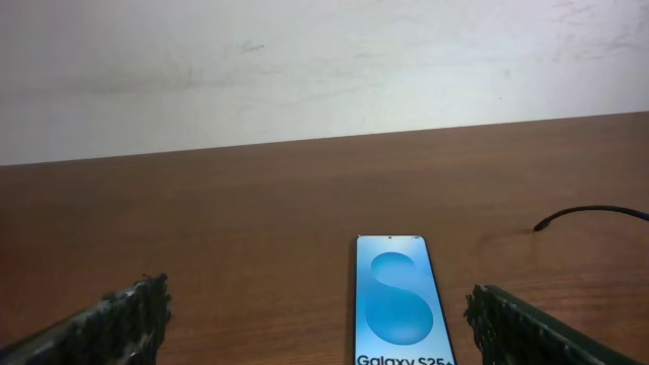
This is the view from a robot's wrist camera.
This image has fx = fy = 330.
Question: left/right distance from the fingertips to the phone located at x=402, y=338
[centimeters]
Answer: Around 6.2cm right.

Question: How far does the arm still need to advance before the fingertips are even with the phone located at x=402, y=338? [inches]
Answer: 4.4in along the approach axis.

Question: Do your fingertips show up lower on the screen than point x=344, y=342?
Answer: No.

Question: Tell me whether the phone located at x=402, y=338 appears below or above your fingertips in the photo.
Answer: The phone located at x=402, y=338 appears below the fingertips in the photo.

